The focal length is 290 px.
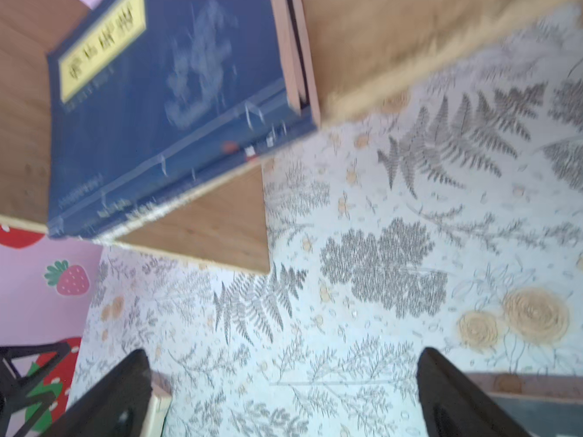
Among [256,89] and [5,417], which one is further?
[5,417]

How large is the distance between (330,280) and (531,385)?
179mm

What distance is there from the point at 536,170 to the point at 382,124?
0.504 ft

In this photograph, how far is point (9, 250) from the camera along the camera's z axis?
564 mm

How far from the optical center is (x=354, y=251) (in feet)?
1.079

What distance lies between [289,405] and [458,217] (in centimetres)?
25.2

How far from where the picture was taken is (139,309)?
1.699 feet

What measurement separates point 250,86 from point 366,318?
0.836 feet

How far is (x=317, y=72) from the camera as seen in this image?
12.9 centimetres

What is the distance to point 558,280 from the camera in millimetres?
234

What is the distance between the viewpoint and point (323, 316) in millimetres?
330

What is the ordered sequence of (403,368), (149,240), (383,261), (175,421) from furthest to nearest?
(175,421), (383,261), (403,368), (149,240)

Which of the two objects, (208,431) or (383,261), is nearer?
(383,261)

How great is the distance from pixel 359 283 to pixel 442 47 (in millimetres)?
247

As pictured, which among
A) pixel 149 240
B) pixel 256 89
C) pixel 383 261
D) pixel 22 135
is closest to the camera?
pixel 256 89

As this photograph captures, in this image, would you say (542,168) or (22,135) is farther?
(542,168)

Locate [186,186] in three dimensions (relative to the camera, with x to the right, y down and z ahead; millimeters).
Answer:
(-54, -16, 150)

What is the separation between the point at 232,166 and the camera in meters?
0.136

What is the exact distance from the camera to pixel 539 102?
267mm

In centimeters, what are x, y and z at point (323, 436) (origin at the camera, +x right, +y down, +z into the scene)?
(3.1, 19.9, 30.1)

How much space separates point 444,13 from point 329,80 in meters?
0.046

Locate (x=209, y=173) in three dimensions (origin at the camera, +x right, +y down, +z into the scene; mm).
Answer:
(-40, -21, 141)

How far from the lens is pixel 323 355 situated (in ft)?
1.051
